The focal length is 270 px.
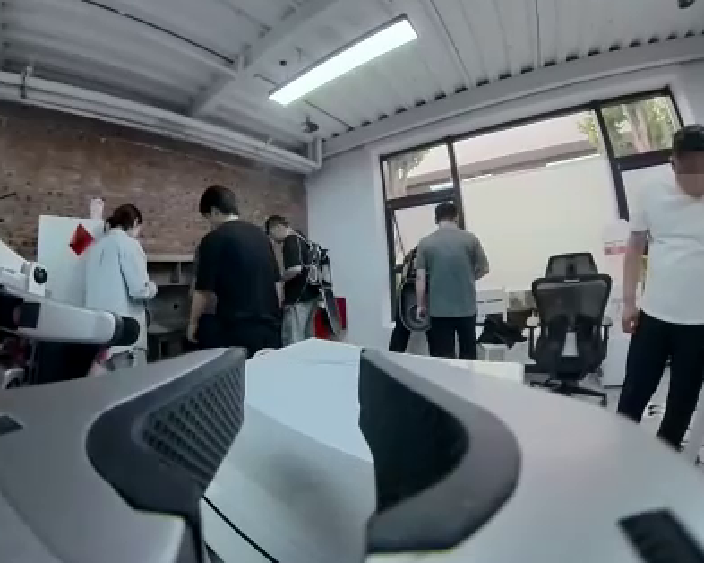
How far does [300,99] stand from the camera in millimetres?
2400

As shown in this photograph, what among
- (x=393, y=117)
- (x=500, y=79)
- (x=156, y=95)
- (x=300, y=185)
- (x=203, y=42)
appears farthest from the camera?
(x=300, y=185)

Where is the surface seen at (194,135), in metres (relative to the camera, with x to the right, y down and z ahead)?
(-1.564, -1.426, 2.140)

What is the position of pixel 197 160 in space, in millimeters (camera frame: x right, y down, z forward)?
(-1675, -1284, 2439)

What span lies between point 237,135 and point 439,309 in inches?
100.19

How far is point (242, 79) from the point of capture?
170.0cm

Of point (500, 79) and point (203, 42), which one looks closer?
point (203, 42)

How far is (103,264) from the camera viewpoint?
3.876 feet

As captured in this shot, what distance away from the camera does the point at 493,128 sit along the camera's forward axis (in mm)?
2693

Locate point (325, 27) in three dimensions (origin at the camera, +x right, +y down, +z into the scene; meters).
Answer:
(-0.124, -1.836, 1.440)

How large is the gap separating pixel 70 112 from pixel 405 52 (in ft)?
9.79

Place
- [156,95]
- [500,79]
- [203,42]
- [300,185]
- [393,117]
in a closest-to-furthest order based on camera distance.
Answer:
[203,42]
[156,95]
[500,79]
[393,117]
[300,185]

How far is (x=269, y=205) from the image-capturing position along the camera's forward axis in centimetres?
333.8

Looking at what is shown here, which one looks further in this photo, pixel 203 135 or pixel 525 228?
pixel 525 228

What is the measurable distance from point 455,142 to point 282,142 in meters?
2.34

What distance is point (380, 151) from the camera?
3.34 meters

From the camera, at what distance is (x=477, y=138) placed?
2826 millimetres

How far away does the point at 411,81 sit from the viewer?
7.401ft

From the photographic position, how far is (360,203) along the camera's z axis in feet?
11.60

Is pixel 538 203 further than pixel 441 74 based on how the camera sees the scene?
Yes

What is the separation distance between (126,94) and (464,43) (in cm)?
323.6

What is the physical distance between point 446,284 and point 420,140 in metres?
2.01

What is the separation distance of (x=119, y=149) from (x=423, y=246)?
2.91 metres
